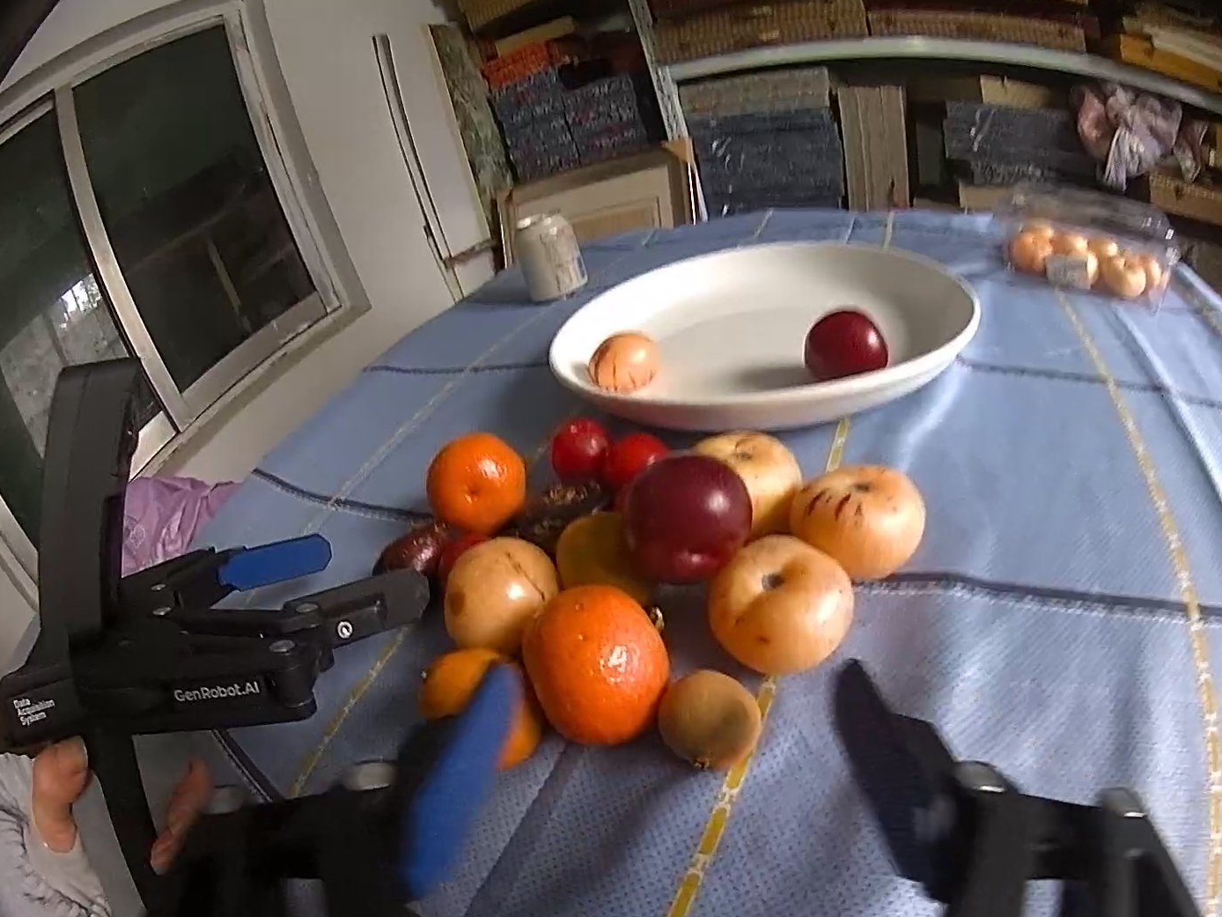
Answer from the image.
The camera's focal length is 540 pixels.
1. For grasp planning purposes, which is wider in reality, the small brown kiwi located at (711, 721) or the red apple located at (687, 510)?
The red apple.
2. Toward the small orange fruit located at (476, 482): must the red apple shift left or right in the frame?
Left.
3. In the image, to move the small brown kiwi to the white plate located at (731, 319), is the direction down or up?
Up.
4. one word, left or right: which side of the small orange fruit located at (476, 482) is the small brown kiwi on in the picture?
Right.
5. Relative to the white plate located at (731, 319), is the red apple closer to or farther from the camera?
Closer.
